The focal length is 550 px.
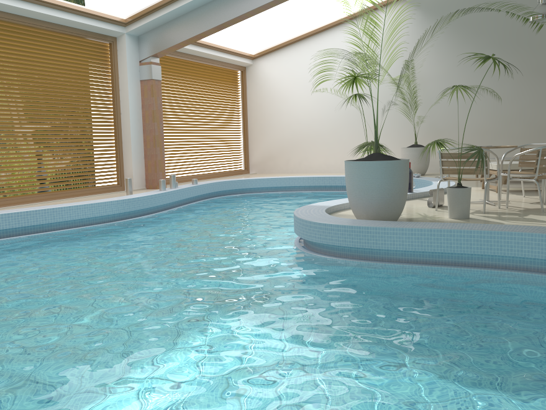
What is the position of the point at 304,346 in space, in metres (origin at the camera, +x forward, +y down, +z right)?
(3.03, 0.77, 0.17)

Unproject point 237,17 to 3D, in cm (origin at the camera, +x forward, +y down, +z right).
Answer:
(989, -340, -64)

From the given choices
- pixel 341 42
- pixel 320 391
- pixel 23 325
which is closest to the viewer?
pixel 320 391

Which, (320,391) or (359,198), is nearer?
(320,391)

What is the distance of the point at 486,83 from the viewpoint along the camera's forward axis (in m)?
12.8

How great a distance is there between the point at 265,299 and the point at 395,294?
37.0 inches

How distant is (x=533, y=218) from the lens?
5.69 meters

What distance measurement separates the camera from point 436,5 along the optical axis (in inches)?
515

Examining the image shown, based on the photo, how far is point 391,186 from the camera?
5.45 m

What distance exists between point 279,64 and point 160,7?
17.9 feet

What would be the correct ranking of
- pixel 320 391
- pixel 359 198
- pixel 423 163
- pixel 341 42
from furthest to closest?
pixel 341 42, pixel 423 163, pixel 359 198, pixel 320 391

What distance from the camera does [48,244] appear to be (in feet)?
21.4

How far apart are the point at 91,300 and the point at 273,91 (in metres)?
11.8

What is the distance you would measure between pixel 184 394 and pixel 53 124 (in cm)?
822

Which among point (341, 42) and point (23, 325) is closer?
point (23, 325)

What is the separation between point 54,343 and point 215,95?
1185 centimetres

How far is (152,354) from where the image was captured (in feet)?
9.74

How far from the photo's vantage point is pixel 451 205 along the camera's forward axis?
5821mm

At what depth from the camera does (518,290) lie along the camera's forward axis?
4.01m

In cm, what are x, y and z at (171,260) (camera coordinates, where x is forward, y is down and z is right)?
(537, 55, -100)

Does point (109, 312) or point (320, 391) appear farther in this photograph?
point (109, 312)

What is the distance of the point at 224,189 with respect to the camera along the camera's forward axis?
11.8 m

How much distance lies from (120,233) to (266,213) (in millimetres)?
2526
